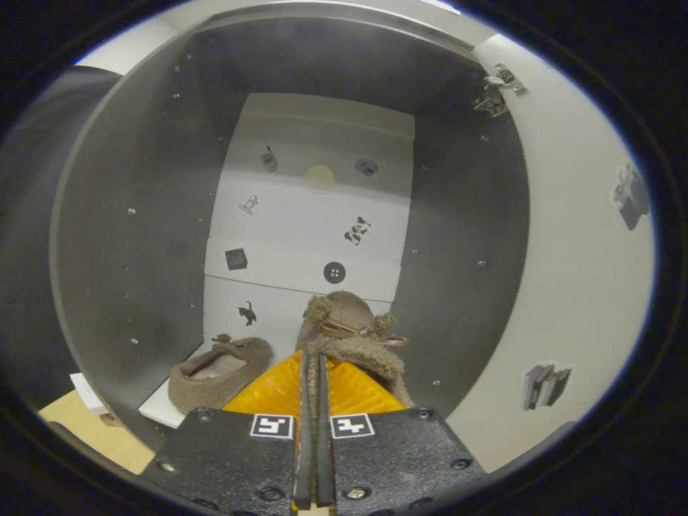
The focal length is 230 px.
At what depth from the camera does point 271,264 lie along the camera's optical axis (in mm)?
372

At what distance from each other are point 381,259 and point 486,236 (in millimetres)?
215

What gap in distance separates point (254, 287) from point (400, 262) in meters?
0.26

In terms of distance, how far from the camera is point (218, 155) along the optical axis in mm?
315

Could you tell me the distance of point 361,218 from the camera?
389mm

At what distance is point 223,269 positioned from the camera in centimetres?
35.9

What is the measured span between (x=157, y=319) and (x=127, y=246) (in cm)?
12.7

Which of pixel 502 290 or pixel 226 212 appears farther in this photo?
pixel 226 212

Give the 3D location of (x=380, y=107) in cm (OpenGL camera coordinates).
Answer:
(9.4, 36.1, -37.9)

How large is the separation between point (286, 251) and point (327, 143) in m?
0.24

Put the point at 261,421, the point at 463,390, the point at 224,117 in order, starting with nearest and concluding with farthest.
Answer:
the point at 261,421, the point at 463,390, the point at 224,117

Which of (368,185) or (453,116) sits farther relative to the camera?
(368,185)

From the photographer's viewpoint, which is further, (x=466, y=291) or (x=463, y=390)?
(x=466, y=291)

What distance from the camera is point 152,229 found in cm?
19.7

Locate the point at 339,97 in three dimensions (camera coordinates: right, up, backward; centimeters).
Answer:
(0.9, 38.4, -36.5)

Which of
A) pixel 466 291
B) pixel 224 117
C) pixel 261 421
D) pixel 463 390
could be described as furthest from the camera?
pixel 224 117

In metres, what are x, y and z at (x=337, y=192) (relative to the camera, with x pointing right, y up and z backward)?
(-0.008, 0.128, -0.380)

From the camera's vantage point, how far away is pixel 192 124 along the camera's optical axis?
0.21 meters

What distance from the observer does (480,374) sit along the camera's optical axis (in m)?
0.15

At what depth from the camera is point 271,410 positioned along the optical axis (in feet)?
0.24

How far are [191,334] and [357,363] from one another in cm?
33.1

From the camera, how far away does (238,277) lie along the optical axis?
365 mm

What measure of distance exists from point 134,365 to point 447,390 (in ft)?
1.18
